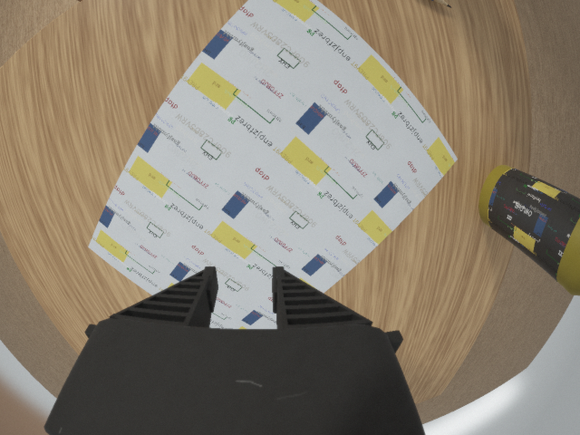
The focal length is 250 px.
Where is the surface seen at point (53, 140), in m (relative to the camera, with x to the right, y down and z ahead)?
(-0.214, -0.072, 0.149)

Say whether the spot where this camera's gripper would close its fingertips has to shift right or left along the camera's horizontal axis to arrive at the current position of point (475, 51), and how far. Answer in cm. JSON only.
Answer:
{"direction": "right", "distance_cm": 19.8}

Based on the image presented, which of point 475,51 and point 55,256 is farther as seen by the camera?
point 55,256

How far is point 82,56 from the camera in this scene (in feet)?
0.412

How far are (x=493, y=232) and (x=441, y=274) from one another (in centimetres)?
8.3

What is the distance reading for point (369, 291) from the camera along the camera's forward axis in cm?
23.9

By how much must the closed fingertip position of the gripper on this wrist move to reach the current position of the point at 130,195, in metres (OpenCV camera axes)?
(-0.107, -0.051, 0.048)

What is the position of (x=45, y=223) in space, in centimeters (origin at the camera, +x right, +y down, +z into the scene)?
(-26.1, 0.7, 17.9)

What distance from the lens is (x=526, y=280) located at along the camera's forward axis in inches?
61.55

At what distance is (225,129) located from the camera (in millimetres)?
168

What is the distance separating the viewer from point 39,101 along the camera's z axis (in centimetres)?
13.1

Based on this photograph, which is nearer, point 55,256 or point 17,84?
point 17,84

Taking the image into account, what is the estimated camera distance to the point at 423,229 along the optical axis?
216 mm

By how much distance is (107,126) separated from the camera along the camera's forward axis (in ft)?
0.506

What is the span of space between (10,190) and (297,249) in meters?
0.334

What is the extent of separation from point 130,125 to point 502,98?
338 mm

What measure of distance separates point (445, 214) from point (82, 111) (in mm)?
337

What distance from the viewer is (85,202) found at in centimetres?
17.7

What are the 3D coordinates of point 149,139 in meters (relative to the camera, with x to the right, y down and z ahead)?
(-0.105, -0.060, 0.163)

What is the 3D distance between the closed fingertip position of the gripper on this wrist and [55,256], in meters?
0.250

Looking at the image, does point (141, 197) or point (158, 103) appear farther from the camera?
point (141, 197)

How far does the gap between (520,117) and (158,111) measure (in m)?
0.348

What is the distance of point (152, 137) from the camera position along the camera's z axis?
0.536 feet

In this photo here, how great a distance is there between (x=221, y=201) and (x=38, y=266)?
27.4cm
